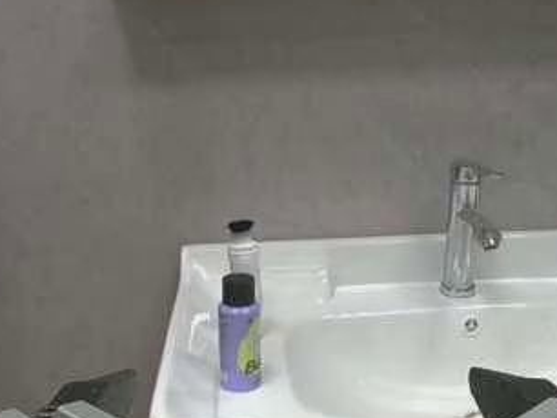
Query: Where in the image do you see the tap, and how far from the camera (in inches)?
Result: column 465, row 229, 39.8 in
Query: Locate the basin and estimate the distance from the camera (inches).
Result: column 501, row 355, 38.7 in
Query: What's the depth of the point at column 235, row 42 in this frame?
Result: About 39.6 in
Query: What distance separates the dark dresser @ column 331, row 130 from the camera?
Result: No dark dresser in this image
